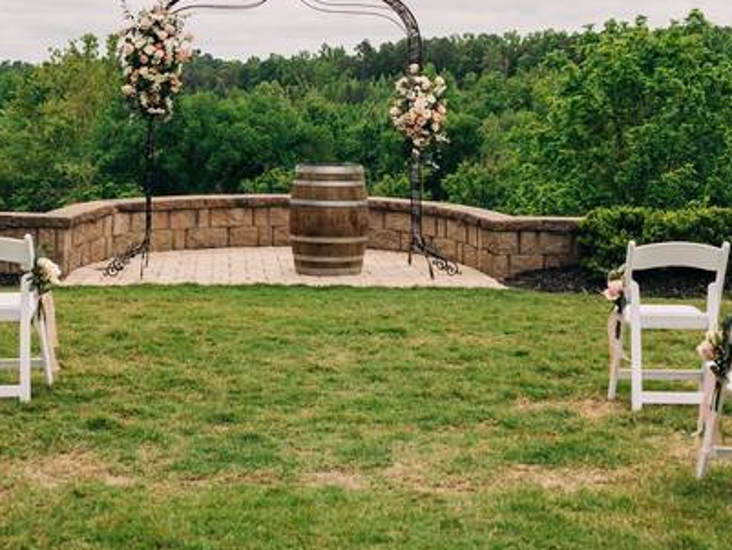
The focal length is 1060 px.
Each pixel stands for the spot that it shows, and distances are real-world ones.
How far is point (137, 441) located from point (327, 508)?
1.42 m

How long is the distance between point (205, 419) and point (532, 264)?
6.21 m

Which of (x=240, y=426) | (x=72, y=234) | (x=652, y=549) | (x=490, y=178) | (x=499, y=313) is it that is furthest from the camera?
(x=490, y=178)

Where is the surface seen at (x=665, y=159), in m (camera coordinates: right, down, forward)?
(6.22, -2.41, 22.11)

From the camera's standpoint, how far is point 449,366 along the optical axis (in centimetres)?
744

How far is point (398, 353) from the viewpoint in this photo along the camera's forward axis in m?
7.79

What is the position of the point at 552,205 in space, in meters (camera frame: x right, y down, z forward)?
(4.25, -1.61, 24.36)

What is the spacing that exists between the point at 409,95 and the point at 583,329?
178 inches

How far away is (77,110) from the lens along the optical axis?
3824cm

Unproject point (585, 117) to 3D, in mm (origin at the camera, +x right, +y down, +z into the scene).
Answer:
(4750, -3420, 22922)

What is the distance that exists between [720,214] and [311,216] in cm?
433

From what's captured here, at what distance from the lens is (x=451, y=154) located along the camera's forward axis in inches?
1636

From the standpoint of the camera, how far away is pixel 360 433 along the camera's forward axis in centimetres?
584

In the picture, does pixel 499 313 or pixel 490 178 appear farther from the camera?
pixel 490 178

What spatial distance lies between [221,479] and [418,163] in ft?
25.7

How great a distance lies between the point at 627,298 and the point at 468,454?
1592 millimetres

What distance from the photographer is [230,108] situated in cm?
2905

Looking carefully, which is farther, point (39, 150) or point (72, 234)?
point (39, 150)

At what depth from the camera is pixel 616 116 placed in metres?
22.7

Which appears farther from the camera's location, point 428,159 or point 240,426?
point 428,159

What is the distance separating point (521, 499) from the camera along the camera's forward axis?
4.83m

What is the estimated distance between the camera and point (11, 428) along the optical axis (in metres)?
5.82

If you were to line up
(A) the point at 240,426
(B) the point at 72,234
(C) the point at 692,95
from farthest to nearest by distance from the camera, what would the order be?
(C) the point at 692,95, (B) the point at 72,234, (A) the point at 240,426
